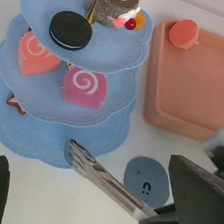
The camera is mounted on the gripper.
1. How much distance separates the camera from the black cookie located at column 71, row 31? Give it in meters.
0.33 meters
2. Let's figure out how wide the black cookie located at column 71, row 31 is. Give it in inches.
2 inches
